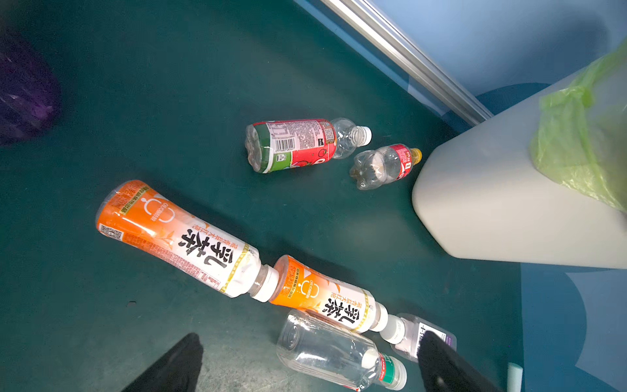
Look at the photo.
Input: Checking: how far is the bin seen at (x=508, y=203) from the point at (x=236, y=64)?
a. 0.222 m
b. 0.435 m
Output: b. 0.435 m
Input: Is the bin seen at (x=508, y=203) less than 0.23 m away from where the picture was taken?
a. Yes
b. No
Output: b. No
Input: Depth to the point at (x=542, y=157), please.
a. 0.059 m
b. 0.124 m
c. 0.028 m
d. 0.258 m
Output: d. 0.258 m
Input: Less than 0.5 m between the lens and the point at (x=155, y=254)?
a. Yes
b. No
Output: a. Yes
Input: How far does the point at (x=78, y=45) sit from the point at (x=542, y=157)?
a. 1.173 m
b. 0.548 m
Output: b. 0.548 m
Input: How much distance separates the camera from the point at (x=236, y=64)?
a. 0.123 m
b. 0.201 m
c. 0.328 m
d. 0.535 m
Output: c. 0.328 m
